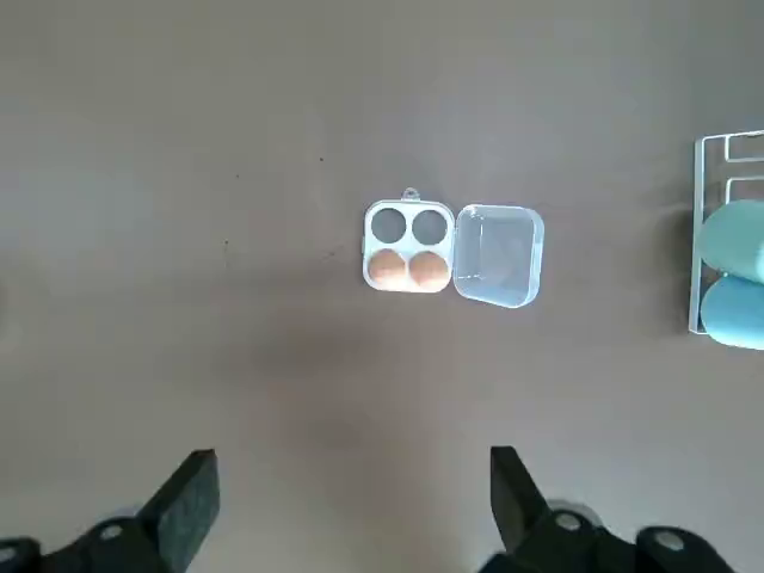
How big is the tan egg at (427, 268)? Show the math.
True size ≈ 4.8 cm
Edges: (415, 256), (445, 286)
Size in pixels = √((445 - 415)² + (286 - 256)²) = 42 px
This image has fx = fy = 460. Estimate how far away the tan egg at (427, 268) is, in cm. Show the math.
Distance = focal length · true size / size in pixels = 460 · 4.8 / 42 = 52.6 cm
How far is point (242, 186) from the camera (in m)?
0.56
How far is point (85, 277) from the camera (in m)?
0.59
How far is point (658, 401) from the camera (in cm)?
57.4
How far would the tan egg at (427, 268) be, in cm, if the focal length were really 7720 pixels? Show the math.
Distance = focal length · true size / size in pixels = 7720 · 4.8 / 42 = 882.3 cm
